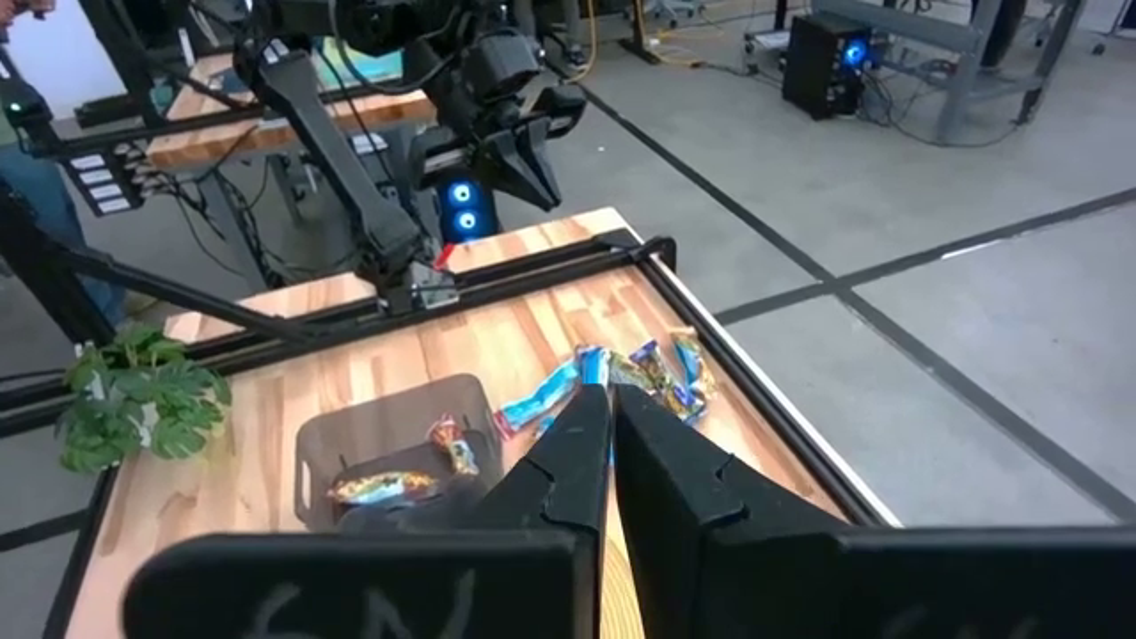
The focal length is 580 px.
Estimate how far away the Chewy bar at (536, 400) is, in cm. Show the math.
Real size ≈ 12.3 cm
Opposite edges: (497, 428), (580, 370)
Apparent size = √((580 − 497)² + (428 − 370)²) = 101 px
Distance from the camera = focal length × real size / apparent size = 580 × 12.3 / 101 = 70.6 cm
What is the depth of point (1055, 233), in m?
2.348
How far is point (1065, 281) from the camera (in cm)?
210.7
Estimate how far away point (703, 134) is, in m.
3.398
